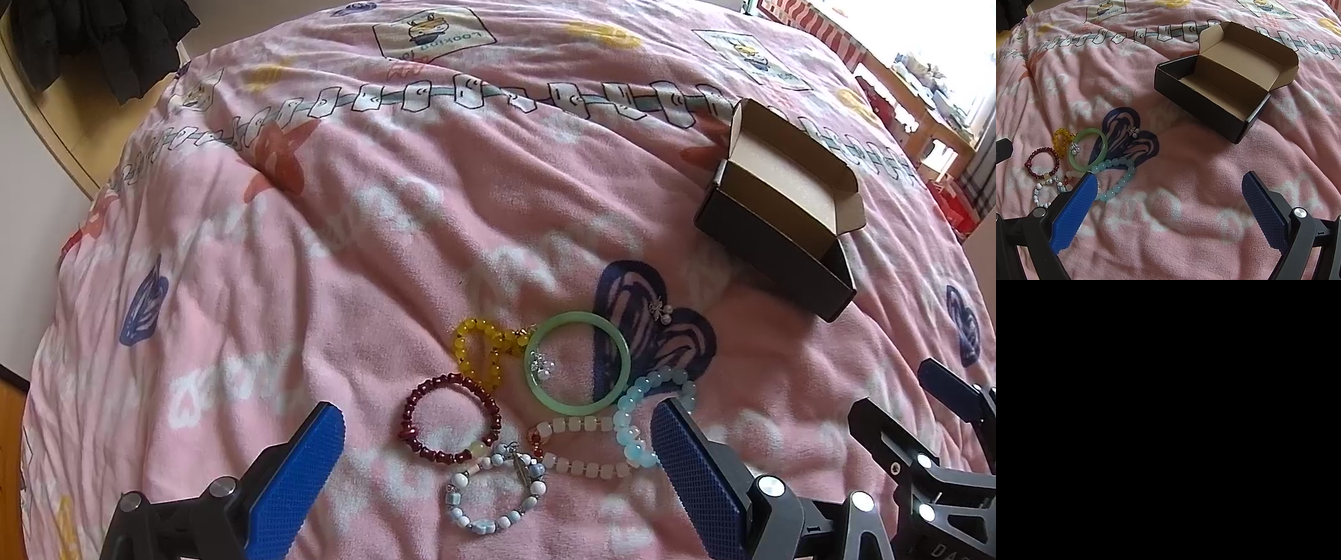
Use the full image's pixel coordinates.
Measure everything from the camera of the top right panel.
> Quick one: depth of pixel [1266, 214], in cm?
Depth: 8.1cm.
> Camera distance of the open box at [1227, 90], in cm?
29.5cm.
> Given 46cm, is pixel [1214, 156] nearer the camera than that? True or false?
true
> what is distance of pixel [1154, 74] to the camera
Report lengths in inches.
Somewhere near 12.9in.
